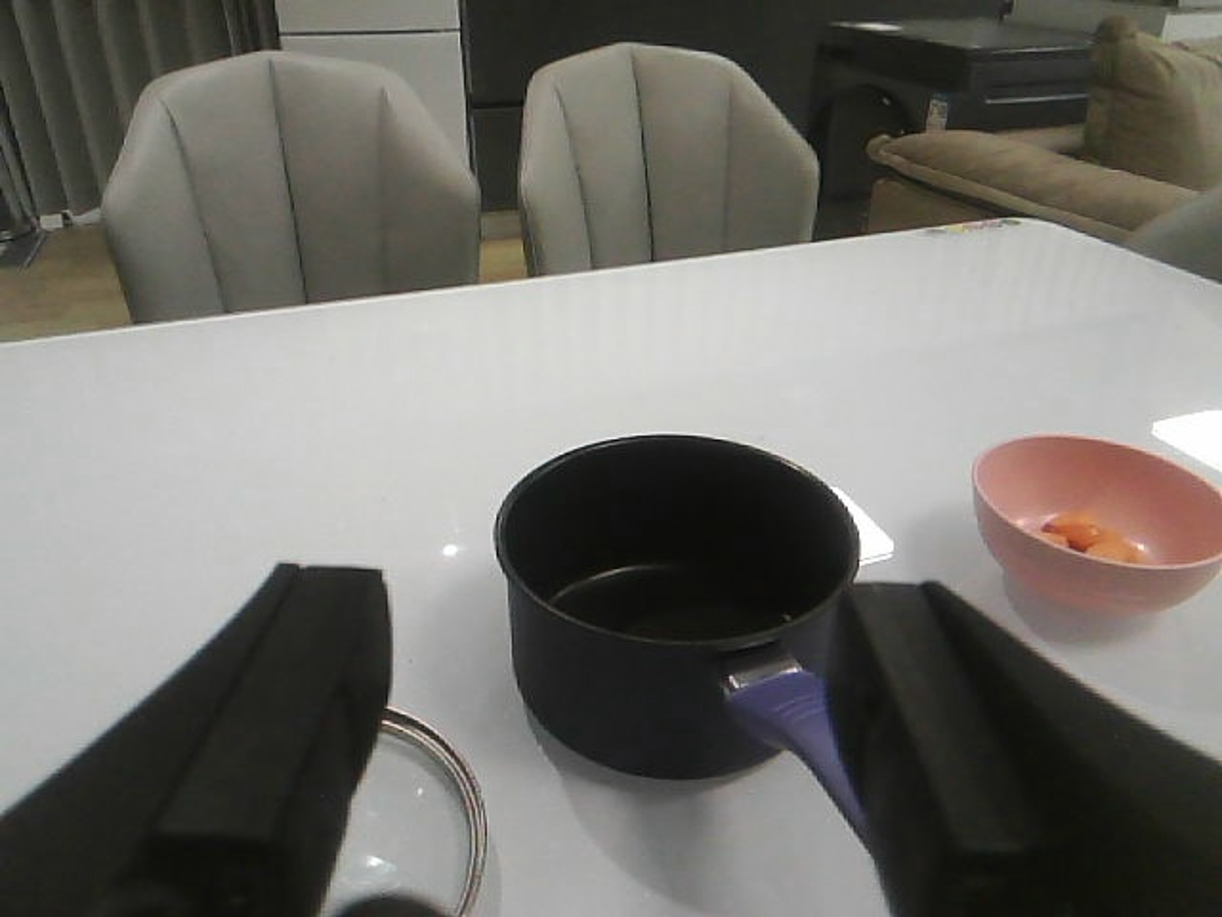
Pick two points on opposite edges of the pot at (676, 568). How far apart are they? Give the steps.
Real size ≈ 17.3 cm
Edge pixels: (675, 436), (680, 778)
Size in pixels = √((680 - 675)² + (778 - 436)²) = 342 px
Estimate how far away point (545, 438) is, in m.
0.690
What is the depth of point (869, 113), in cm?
225.2
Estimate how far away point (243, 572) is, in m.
0.550
